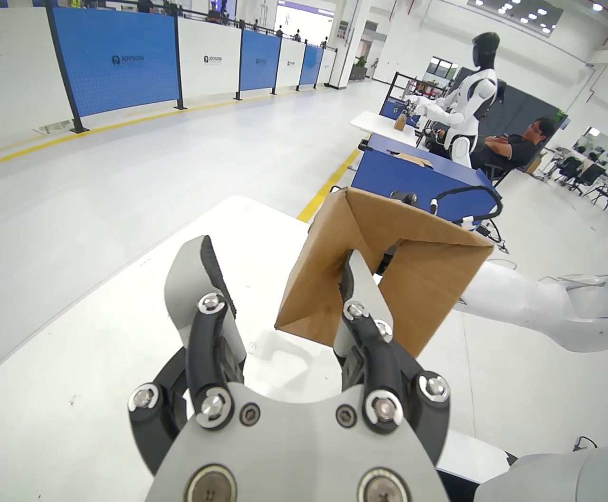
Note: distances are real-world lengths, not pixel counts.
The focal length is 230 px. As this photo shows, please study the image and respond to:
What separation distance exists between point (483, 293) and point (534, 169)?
24.611 feet

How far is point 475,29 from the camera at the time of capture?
16.432 ft

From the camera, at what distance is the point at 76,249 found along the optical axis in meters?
1.242

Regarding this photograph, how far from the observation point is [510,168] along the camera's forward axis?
229.9cm

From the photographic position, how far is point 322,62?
5.775 m

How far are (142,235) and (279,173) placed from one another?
1.470 meters

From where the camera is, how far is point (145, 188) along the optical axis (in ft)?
5.731

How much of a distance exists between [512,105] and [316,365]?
6514 mm

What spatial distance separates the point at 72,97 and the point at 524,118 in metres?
7.187

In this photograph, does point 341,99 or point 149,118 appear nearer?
point 149,118

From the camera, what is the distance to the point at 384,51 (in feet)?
20.258

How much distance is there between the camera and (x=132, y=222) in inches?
58.17

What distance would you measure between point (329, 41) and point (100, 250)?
741.8cm

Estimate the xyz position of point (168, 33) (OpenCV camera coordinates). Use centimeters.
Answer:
(-150.7, -265.2, 247.5)

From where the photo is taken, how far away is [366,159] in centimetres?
100.3

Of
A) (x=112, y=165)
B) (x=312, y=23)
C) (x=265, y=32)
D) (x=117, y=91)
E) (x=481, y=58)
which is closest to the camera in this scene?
(x=481, y=58)

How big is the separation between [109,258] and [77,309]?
3.639 feet

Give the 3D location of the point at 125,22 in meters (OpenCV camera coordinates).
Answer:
(-1.733, -2.380, 2.036)

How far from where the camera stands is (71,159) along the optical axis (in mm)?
1810

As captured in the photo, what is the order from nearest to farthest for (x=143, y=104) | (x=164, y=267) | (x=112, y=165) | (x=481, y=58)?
(x=164, y=267), (x=481, y=58), (x=112, y=165), (x=143, y=104)

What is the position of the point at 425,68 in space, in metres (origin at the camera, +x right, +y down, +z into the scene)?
(3.625, -5.255, 5.976)

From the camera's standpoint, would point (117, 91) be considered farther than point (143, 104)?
No

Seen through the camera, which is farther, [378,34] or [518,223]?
[378,34]
